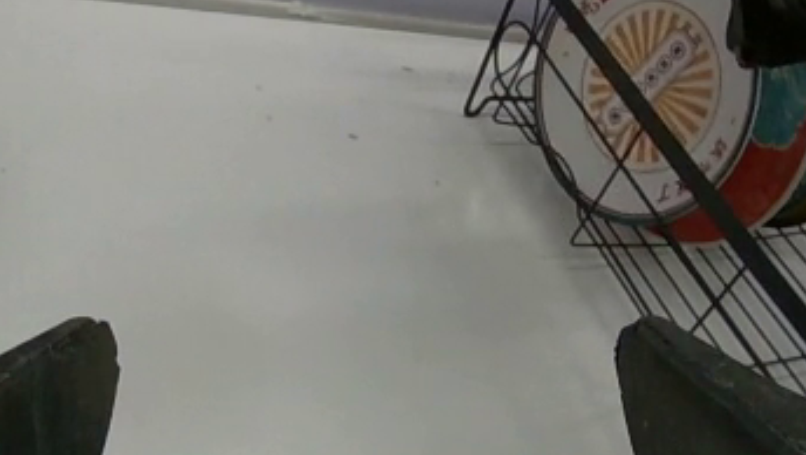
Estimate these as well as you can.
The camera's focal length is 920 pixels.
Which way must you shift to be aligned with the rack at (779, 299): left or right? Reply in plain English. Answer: Horizontally, the rack at (779, 299) is offset from the gripper to the right.
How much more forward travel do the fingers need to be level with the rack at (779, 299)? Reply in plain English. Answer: The remaining forward travel before the fingers are even with the rack at (779, 299) is 7.8 inches.
